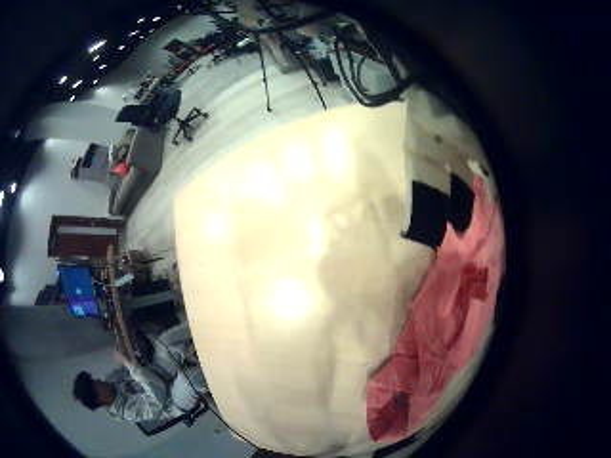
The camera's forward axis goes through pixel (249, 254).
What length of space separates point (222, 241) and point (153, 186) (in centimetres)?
284.7

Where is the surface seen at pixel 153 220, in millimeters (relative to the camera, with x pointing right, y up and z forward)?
(-1579, 553, 2042)

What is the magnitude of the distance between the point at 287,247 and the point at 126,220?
15.372 feet

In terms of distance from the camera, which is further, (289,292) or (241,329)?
(241,329)

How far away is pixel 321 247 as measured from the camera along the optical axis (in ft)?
0.496

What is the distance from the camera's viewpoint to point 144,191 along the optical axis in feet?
7.900

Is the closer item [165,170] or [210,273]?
[210,273]

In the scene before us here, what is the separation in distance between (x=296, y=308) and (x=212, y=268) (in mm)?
148

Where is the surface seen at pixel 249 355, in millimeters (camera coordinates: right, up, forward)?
(-1, -167, 202)

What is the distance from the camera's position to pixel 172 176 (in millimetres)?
1760

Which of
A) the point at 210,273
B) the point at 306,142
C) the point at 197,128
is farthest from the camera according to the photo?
the point at 197,128

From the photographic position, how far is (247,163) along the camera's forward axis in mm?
202

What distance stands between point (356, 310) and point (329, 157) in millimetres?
184

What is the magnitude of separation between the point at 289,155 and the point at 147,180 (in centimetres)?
304.6

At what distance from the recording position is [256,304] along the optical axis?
0.195 m

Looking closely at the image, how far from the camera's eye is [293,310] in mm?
168

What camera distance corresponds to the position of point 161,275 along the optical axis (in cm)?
183.3

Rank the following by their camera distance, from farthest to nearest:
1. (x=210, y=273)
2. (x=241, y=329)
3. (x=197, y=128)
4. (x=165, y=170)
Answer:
(x=165, y=170) > (x=197, y=128) > (x=210, y=273) > (x=241, y=329)

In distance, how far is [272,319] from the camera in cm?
18.3

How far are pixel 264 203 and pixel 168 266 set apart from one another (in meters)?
1.869

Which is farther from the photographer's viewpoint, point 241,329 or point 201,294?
point 201,294

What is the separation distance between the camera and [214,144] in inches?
51.87

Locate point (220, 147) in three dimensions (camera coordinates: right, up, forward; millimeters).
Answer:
(-307, 1118, 1267)
